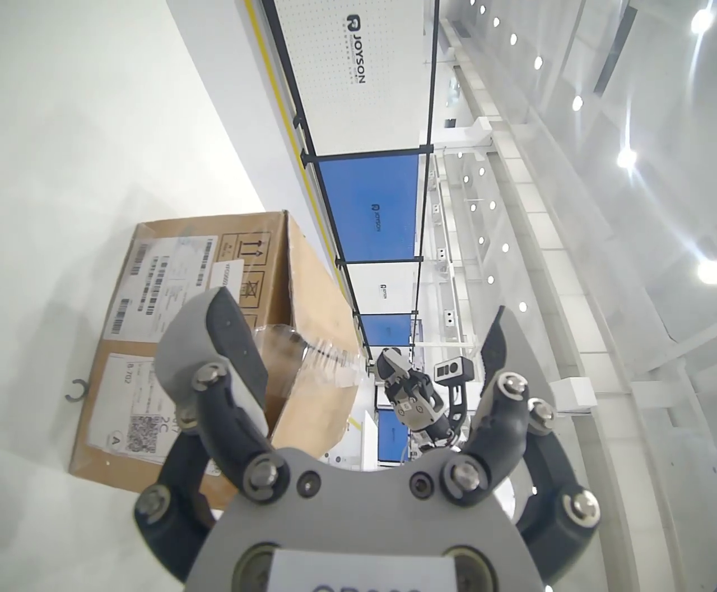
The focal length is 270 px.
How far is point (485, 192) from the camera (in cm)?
621.9
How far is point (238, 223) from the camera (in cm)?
24.8
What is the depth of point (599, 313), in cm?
430.1
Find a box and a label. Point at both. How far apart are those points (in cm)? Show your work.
Box: at (262, 258), depth ≈ 23.2 cm
Label: at (165, 272), depth ≈ 24.2 cm
Offset across the image ≈ 9.7 cm
Depth offset = 24.2 − 23.2 = 1.0 cm
Distance = √(offset across the image² + depth offset²) = √(9.7² + 1.0²) = 9.8 cm
